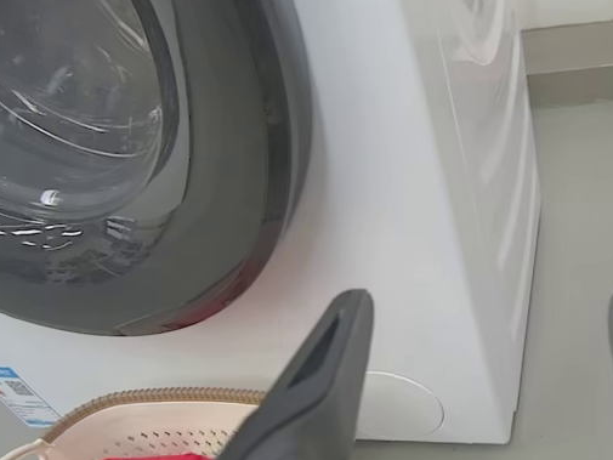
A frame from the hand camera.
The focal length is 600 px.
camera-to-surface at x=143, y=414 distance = 24.7 inches
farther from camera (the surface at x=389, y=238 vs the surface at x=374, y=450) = the surface at x=374, y=450
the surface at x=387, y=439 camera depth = 23.8 inches
